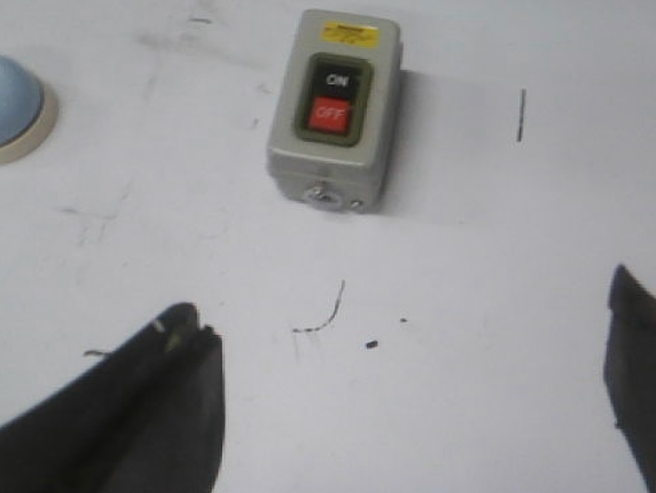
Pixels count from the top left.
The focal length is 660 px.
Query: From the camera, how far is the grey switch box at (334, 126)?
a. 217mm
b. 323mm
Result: b.
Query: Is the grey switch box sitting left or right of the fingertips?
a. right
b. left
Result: b.
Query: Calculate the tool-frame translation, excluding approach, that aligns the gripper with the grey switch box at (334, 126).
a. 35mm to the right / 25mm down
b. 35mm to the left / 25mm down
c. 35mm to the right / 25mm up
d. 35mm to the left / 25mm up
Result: b.
